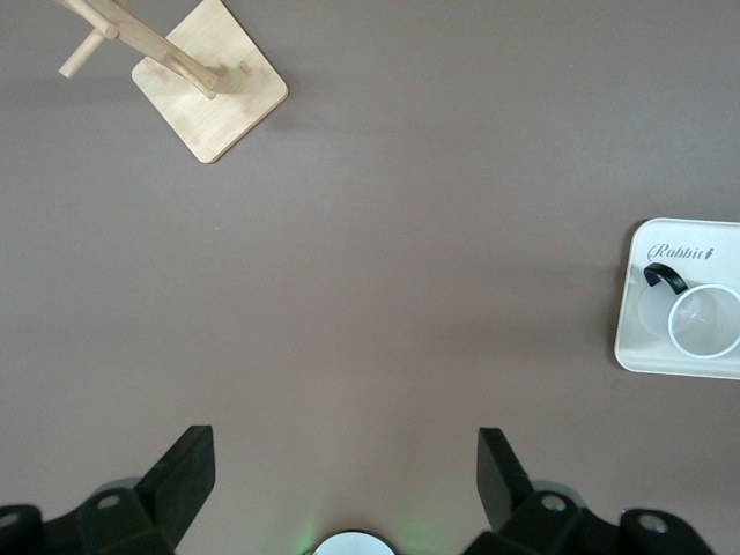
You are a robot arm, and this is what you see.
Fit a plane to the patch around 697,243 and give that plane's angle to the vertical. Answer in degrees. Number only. 89
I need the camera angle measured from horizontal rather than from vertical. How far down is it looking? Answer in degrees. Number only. 80
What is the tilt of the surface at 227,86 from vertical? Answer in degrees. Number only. 89
